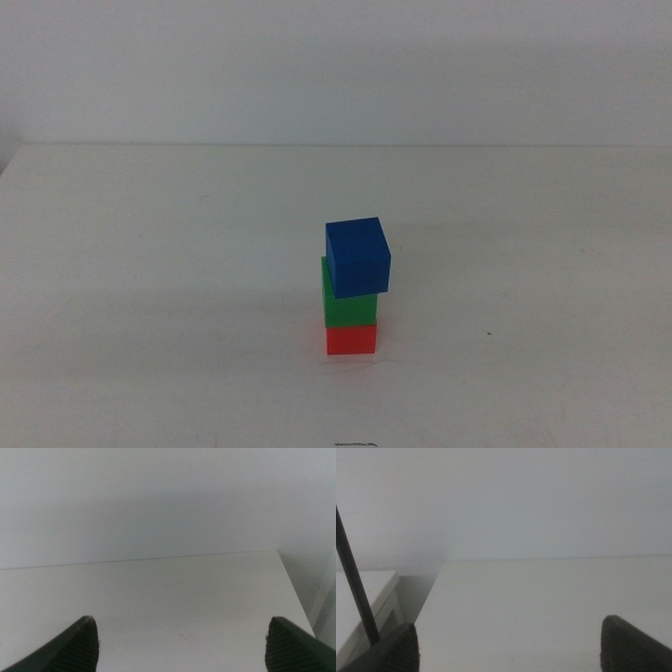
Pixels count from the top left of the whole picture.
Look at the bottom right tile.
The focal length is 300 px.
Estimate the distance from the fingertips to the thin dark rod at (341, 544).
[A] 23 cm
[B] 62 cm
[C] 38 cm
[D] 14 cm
C
